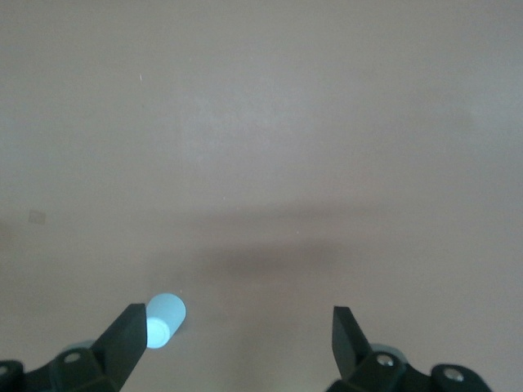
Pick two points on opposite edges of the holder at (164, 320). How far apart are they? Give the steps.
Actual size ≈ 9.7 cm
Edges: (166, 293), (166, 344)
Size in pixels = 344 - 293 = 51 px
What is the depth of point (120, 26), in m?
0.553
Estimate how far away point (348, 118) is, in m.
0.583
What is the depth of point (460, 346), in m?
0.648
